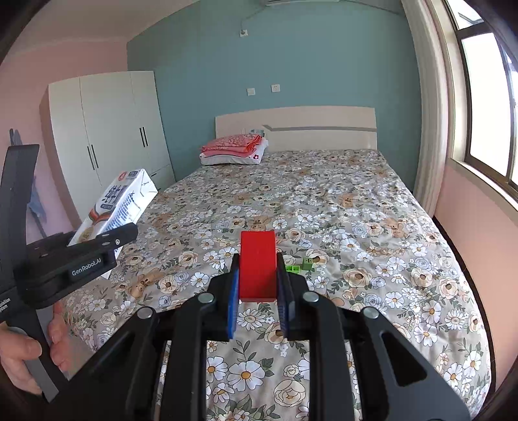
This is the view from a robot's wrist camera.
Work out how far the floral bedspread @ (340,209) is from the red block @ (258,259). Reply in plain English. -> Estimated: 895 millimeters.
Do you think the floral bedspread or the red block is closer to the camera? Reply in plain English. -> The nearer one is the red block.
longest dimension the red block
Reply in plain English. -> Probably 40 millimeters.
Set the gripper width for the red block: how wide is it? Reply in plain English. -> I'd estimate 20 millimeters.
